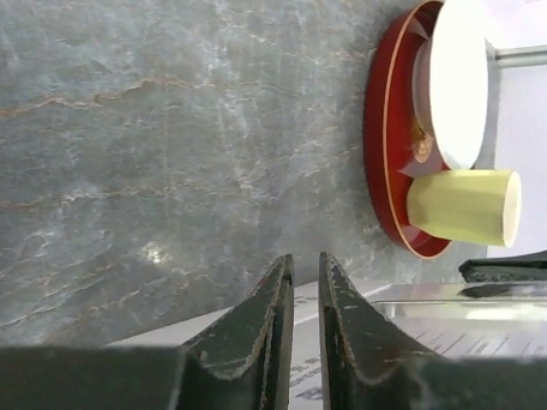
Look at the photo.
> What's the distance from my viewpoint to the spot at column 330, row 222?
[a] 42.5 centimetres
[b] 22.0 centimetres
a
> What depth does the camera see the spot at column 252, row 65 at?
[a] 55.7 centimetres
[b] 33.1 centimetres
b
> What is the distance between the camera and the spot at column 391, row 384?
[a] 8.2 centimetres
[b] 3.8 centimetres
b
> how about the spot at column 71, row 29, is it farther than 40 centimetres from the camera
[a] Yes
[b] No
b
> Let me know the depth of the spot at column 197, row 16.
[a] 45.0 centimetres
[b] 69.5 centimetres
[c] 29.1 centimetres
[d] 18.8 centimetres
c
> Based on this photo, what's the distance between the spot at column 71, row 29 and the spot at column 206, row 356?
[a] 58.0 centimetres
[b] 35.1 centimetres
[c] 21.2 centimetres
c
